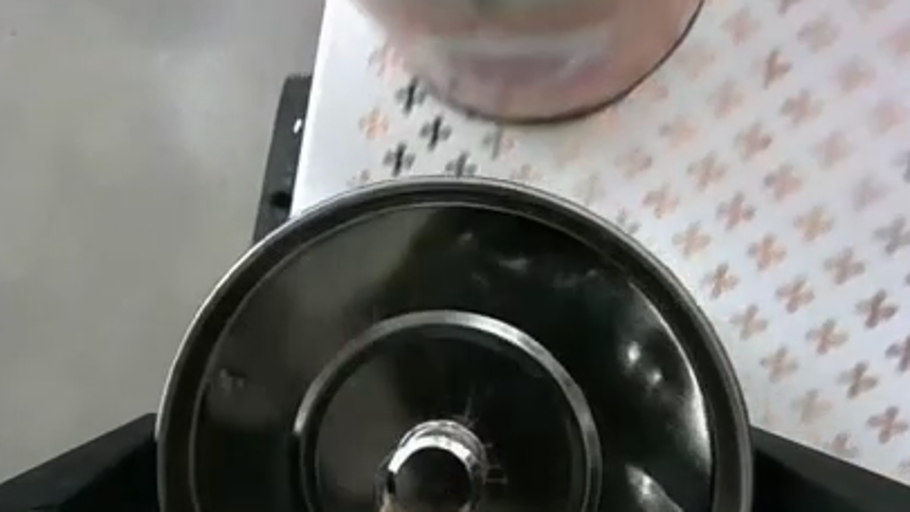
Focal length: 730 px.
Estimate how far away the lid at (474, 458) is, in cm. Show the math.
Actual size ≈ 7.4 cm
Opposite edges: (160, 458), (749, 458)
Size in the image = 749 - 160 = 589 px
Distance = focal length * actual size / size in the image = 730 * 7.4 / 589 = 9.2 cm
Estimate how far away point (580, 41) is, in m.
0.129
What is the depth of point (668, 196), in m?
0.176
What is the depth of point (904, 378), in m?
0.160
